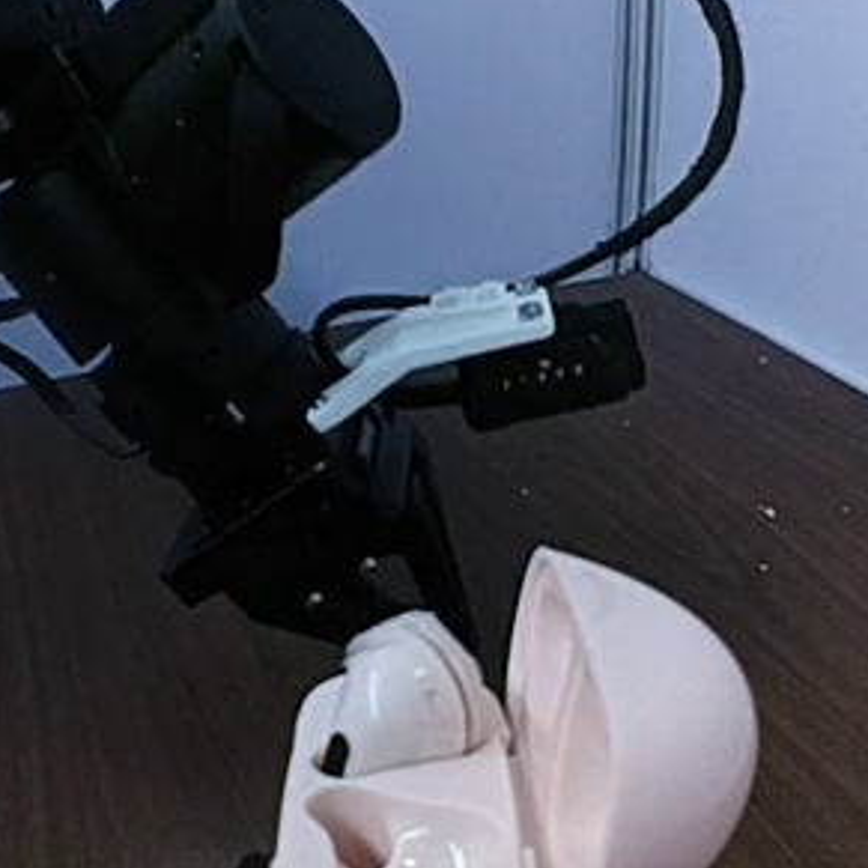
<question>Suppose the lid at [627, 702] is centered in the frame; which way should the camera turn to center the whitish earbud at [410, 693] instead, left or right?</question>
<answer>Left.</answer>
<question>A crop window is centered on the lid at [627, 702]. To re-center it on the whitish earbud at [410, 693], which way should it slide, left or right?</question>
<answer>Left.</answer>
<question>Relative to the pink charging case at [601, 791], is the camera's pointing error a leftward one?</question>
<answer>Yes.</answer>
